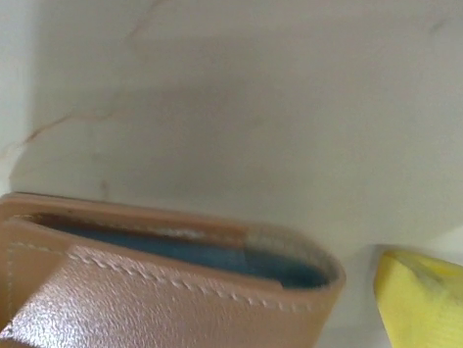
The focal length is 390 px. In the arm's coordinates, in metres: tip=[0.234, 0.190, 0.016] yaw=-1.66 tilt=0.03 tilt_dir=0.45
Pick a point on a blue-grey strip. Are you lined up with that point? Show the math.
Blue-grey strip: pixel (201, 255)
Where the gripper would land: (193, 270)
Gap right in the image ≈ 0.001 m
Gap up in the image ≈ 0.008 m
Image right, in the arm's axes = (cos(yaw), sin(yaw)) = (cos(-1.66), sin(-1.66)) = (-0.089, -0.996)
Image up, in the arm's axes = (-sin(yaw), cos(yaw)) = (0.996, -0.089)
Move = gap right × image right + gap up × image up = 0.001 × (-0.089, -0.996) + 0.008 × (0.996, -0.089) = (0.008, -0.002) m
New position = tip + move = (0.234, 0.190) + (0.008, -0.002) = (0.242, 0.188) m
Length of the move = √(0.008² + (-0.002)²) = 0.008 m
Lined up (within 0.02 m)? 0.008 < 0.02, so yes
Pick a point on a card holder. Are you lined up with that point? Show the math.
Card holder: pixel (169, 303)
Where the gripper would land: (193, 270)
Gap right in the image ≈ -0.006 m
Gap up in the image ≈ 0.006 m (measured in the arm's xy plane; from this camera angle, the point appears below the landing spot)
Image right, in the arm's axes = (cos(yaw), sin(yaw)) = (cos(-1.66), sin(-1.66)) = (-0.089, -0.996)
Image up, in the arm's axes = (-sin(yaw), cos(yaw)) = (0.996, -0.089)
Move = gap right × image right + gap up × image up = -0.006 × (-0.089, -0.996) + 0.006 × (0.996, -0.089) = (0.007, 0.005) m
New position = tip + move = (0.234, 0.190) + (0.007, 0.005) = (0.241, 0.195) m
Length of the move = √(0.007² + 0.005²) = 0.009 m
Lined up (within 0.02 m)? 0.009 < 0.02, so yes
